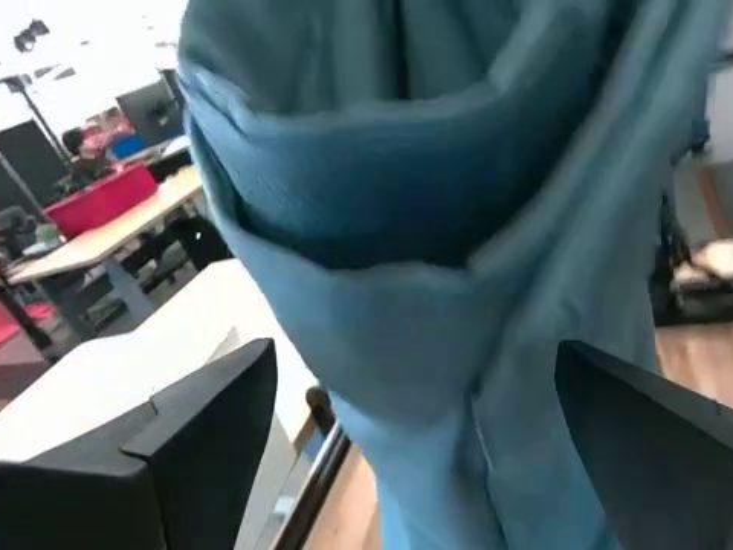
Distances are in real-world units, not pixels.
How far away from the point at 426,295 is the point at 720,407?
0.164ft

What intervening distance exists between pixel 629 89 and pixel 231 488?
101mm

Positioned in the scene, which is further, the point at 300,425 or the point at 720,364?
the point at 300,425

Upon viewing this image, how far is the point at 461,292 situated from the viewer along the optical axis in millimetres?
95

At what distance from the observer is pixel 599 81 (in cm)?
9.5

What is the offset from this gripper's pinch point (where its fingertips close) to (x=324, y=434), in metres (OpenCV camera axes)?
(-0.071, 0.204, 0.585)

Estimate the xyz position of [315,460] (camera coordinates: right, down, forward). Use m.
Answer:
(-0.065, 0.236, 0.626)

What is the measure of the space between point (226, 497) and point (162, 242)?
3295mm

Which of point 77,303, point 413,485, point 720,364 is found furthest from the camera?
point 77,303

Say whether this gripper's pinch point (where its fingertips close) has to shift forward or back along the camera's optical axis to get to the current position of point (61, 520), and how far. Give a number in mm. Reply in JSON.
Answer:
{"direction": "back", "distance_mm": 66}

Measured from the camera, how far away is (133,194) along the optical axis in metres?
2.881

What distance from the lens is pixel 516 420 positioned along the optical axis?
0.357ft

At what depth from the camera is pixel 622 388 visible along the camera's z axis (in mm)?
81

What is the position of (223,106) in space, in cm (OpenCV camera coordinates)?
(-2.5, -3.0, 8.8)

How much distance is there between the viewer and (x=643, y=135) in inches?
3.67

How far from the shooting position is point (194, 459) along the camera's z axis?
6.8cm

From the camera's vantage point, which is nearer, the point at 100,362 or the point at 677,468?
the point at 677,468

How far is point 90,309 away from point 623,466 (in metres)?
3.322

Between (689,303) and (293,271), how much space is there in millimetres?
642

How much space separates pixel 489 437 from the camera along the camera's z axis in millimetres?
109

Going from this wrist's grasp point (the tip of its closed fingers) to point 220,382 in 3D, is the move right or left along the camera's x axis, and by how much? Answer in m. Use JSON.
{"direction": "left", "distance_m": 0.036}

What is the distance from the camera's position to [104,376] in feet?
2.216

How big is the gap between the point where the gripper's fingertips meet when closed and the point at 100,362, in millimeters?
681

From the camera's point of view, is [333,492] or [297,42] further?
[333,492]

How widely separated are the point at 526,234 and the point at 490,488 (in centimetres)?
6.0

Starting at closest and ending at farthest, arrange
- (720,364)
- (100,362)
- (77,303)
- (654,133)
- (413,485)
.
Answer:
(654,133) < (413,485) < (720,364) < (100,362) < (77,303)

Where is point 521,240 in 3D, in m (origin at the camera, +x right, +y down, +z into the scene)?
(0.030, -0.007, 0.094)
